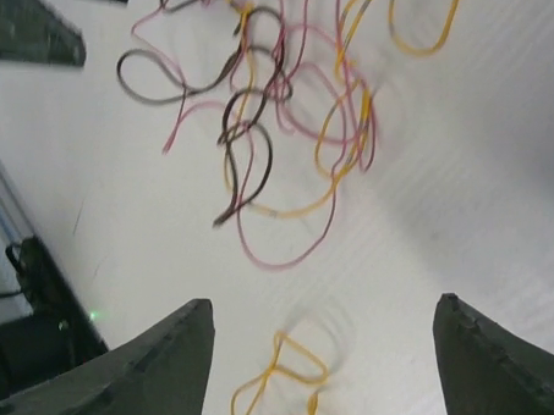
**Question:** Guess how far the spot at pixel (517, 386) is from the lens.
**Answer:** Roughly 8.0 cm from the viewpoint.

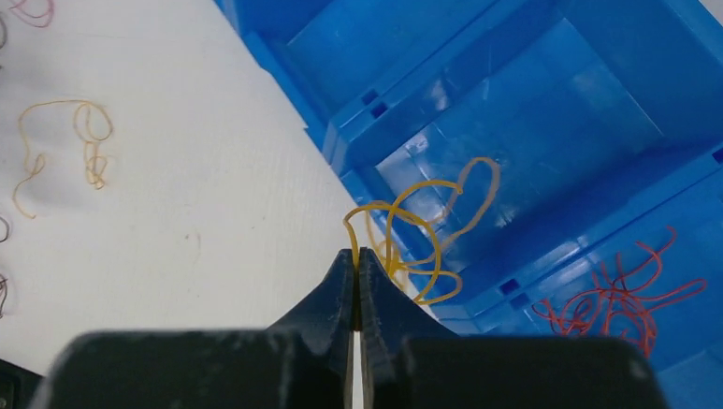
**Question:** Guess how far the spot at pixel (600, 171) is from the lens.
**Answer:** Roughly 33.1 cm from the viewpoint.

